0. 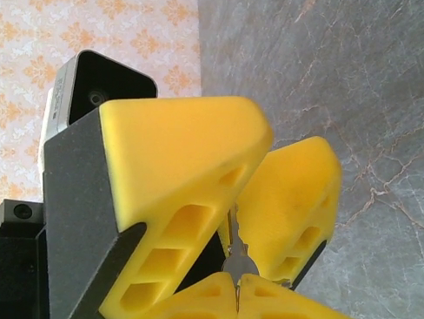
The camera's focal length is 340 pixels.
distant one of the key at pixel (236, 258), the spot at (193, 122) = key at pixel (236, 258)
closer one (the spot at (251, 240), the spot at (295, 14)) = spot at (251, 240)
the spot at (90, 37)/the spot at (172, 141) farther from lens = spot at (90, 37)
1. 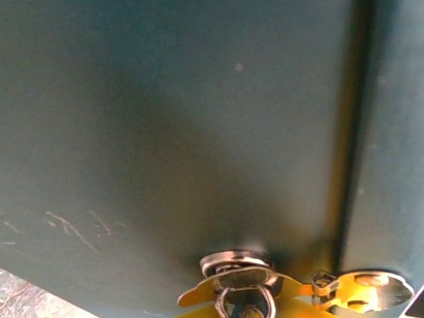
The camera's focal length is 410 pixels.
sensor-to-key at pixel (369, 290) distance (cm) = 8
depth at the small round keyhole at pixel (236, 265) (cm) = 8
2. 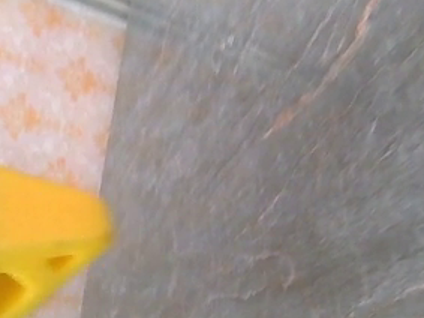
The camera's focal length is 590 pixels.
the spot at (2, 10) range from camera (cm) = 77
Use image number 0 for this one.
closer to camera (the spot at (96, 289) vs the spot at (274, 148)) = spot at (96, 289)
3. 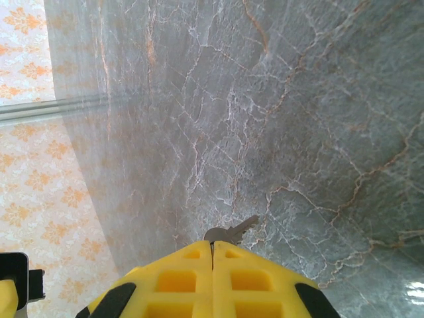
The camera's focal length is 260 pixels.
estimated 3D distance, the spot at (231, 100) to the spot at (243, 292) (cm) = 8
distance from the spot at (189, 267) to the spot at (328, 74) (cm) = 7
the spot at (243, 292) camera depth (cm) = 6
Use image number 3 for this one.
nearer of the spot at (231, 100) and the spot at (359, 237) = spot at (359, 237)
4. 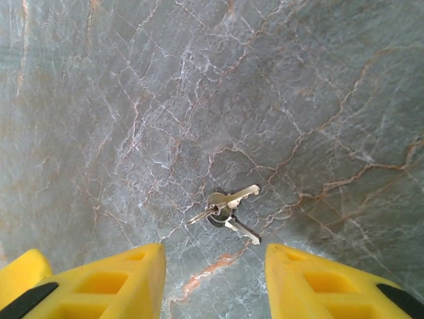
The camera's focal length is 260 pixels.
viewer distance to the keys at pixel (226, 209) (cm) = 12
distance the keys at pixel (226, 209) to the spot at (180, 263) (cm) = 5
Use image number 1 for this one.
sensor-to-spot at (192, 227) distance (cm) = 8
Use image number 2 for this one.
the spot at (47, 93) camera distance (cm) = 78
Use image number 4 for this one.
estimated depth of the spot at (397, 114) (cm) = 7
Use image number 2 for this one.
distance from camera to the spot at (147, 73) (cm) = 64
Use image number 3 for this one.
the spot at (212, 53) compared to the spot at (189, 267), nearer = spot at (189, 267)
